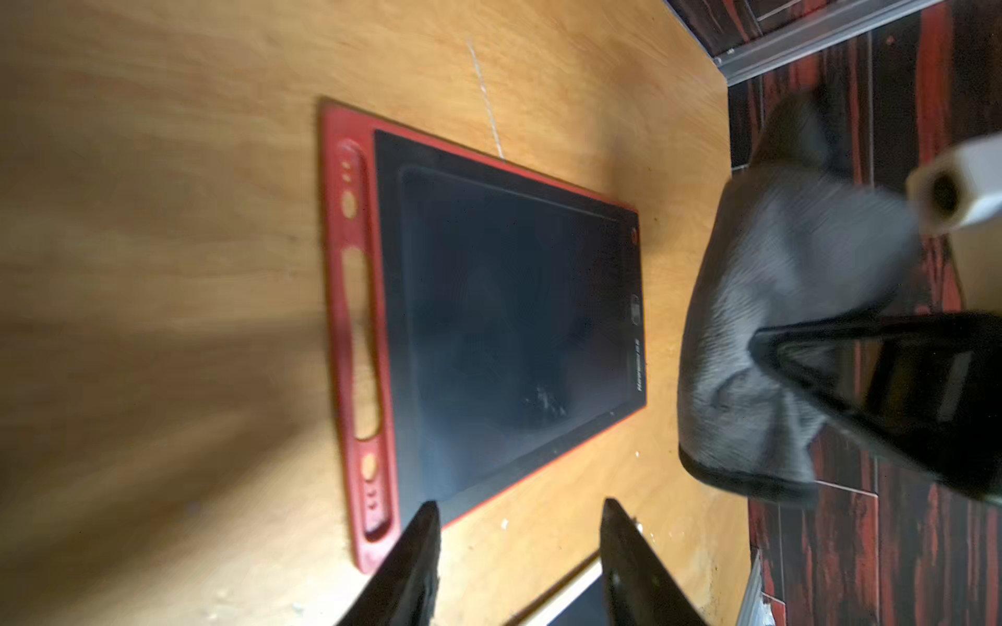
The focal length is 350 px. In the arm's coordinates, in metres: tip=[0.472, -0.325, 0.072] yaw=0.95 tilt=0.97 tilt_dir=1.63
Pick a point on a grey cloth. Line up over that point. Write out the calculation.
Grey cloth: at (812, 251)
Going straight down, the gripper lands at: (408, 470)
Offset right in the picture ≈ 0.128 m
Offset up in the picture ≈ 0.082 m
Picture right, in the arm's axes = (cos(yaw), sin(yaw)) = (cos(0.95), sin(0.95)) = (0.582, 0.813)
Picture up, in the arm's axes = (-sin(yaw), cos(yaw)) = (-0.813, 0.582)
Move = offset right × picture right + offset up × picture up = 0.128 × (0.582, 0.813) + 0.082 × (-0.813, 0.582) = (0.008, 0.152) m
Target = tip + move = (0.472, -0.325) + (0.008, 0.152) = (0.480, -0.173) m
Distance to move = √(0.008² + 0.152²) = 0.152 m
Lined up to begin with (within 0.02 m)? 0.152 ≥ 0.02, so no
